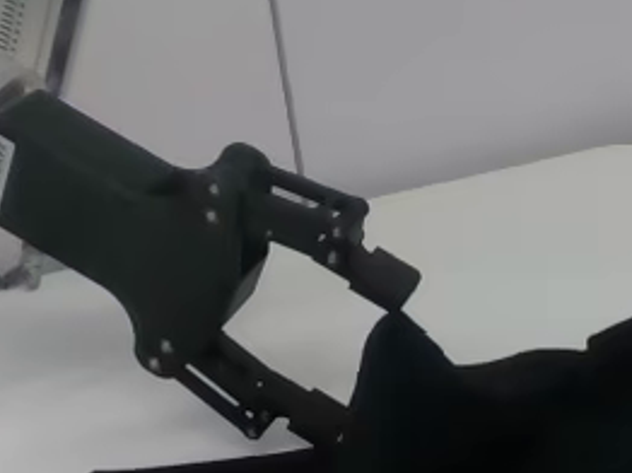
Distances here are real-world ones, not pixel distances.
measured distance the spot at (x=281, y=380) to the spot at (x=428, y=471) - 7.6 centimeters.
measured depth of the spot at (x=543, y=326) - 61.3 centimeters.
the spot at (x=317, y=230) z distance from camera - 49.9 centimeters.
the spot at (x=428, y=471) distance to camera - 48.0 centimeters.
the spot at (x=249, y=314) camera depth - 68.1 centimeters.
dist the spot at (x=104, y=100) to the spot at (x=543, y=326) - 28.9 centimeters.
